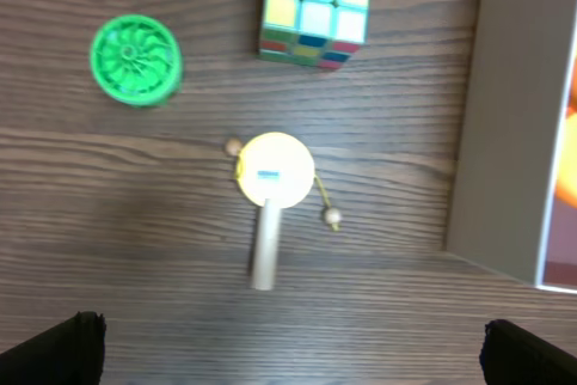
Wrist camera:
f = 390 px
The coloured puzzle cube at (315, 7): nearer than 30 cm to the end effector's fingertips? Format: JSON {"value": true}
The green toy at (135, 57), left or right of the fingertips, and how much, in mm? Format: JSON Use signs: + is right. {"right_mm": -93}
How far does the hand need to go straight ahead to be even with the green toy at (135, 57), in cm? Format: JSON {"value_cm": 16.7}
